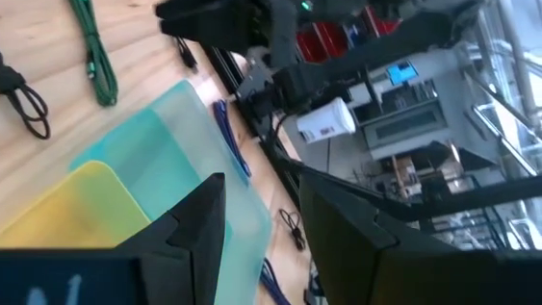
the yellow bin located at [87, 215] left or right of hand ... left
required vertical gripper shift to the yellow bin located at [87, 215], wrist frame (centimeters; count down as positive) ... +11
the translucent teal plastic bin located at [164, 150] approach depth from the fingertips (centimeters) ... 30
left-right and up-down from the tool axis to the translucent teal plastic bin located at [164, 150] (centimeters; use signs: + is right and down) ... -11, +11
